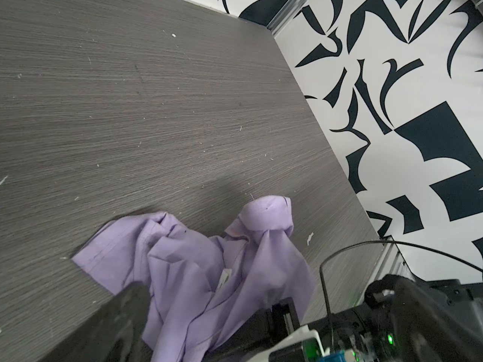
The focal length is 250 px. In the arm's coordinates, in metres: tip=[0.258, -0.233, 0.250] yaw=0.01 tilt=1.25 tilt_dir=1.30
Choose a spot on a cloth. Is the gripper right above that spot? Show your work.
Cloth: pixel (214, 279)
Spot straight below the gripper: (99, 344)
Gap right in the picture: about 0.084 m
Gap up in the picture: about 0.056 m
Picture right, in the arm's axes = (cos(yaw), sin(yaw)) = (cos(0.01), sin(0.01)) = (1.000, 0.010)
Picture up, in the arm's axes = (-sin(yaw), cos(yaw)) = (-0.010, 1.000)
Move = gap right * picture right + gap up * picture up = 0.084 * (1.000, 0.010) + 0.056 * (-0.010, 1.000) = (0.083, 0.057) m
Goal = tip + move = (0.258, -0.233) + (0.083, 0.057) = (0.341, -0.176) m
Distance to move = sqrt(0.083^2 + 0.057^2) = 0.101 m
Lined up (within 0.02 m)? 0.101 >= 0.02, so no
